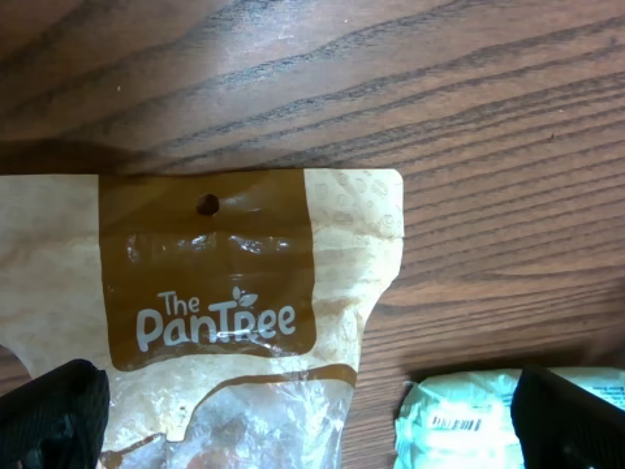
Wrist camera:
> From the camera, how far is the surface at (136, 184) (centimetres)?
13.7
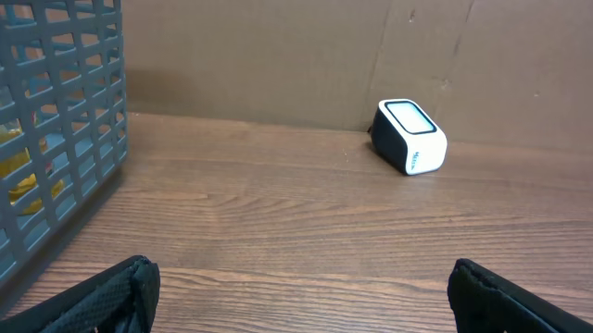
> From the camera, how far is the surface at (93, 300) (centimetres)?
6.9
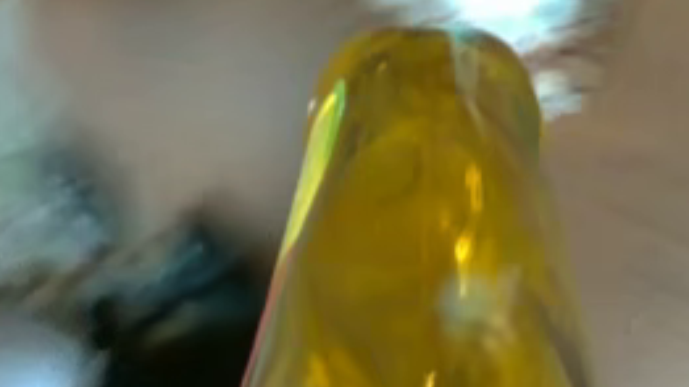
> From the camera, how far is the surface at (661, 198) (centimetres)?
37.1
